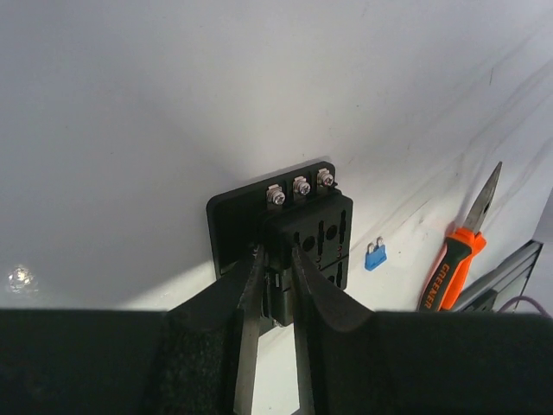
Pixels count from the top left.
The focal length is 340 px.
Operator: What's the range from the camera to the loose tiny blue plastic fuse seen at (373, 254)?
Robot: Close to 9.2 in.
Operator: Need depth of the surface at (230, 400) from the camera.
Robot: It's roughly 2.7 in from the lens.
Operator: Which is closer to where the photo was taken from, the surface at (347, 210) or the surface at (20, 180)?
Robot: It looks like the surface at (20, 180) is nearer.
Operator: How much distance lies between the loose tiny blue plastic fuse seen at (373, 254) and the surface at (98, 304), point to point?
Robot: About 6.8 in apart.
